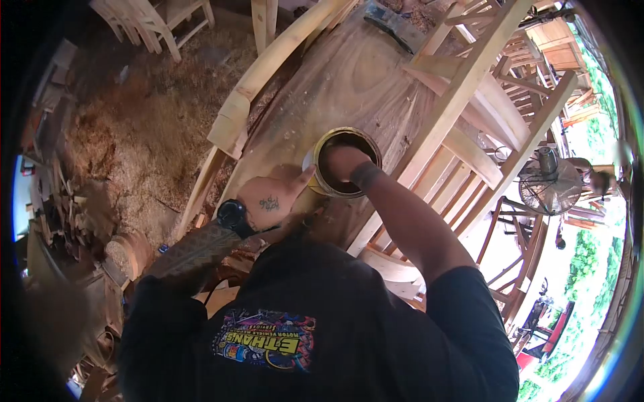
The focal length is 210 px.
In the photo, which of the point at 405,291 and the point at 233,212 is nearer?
the point at 233,212

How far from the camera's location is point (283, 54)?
0.316 metres

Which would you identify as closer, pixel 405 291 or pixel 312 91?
pixel 312 91

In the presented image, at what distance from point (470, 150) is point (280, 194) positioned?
0.450 meters

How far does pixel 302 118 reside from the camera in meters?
0.590

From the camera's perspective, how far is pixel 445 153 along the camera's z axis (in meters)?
0.449

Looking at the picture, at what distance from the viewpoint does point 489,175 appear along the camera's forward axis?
449 mm

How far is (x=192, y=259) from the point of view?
0.272m

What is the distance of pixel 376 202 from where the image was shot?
1.285 feet

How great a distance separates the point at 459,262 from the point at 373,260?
14.30 inches

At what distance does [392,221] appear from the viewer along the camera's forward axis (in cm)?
36.6

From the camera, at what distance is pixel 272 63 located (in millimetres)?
310

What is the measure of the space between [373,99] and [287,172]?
15.28 inches

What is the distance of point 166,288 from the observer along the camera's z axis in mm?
243

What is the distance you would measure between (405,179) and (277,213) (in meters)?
0.313

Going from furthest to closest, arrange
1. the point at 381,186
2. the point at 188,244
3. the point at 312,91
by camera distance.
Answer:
the point at 312,91 → the point at 381,186 → the point at 188,244

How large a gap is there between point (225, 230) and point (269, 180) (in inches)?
4.64

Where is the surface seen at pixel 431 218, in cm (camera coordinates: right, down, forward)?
(16.6, 1.9, 31.0)

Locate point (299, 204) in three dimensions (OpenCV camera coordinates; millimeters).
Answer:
(-91, -7, 608)

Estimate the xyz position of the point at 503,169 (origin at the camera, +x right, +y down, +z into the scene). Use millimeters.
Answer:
(541, -116, 471)

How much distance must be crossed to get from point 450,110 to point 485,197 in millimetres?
312

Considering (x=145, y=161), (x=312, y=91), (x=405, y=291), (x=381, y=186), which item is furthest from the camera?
(x=145, y=161)

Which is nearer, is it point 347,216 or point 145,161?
point 347,216
